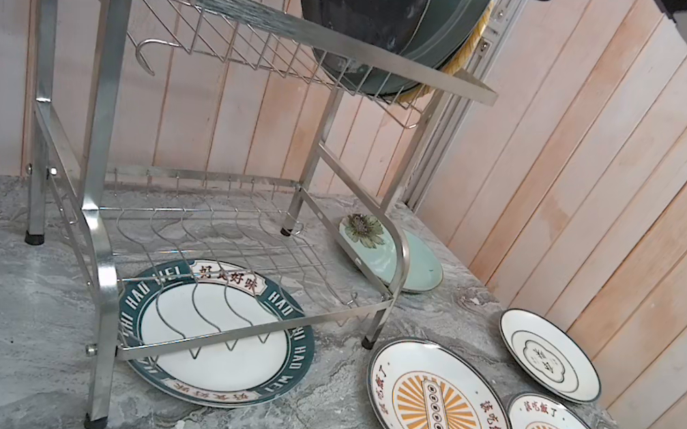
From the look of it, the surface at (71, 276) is 515 mm from the camera.
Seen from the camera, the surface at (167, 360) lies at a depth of 461 mm.
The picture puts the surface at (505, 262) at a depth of 918 mm.
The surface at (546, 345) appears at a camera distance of 763 mm.
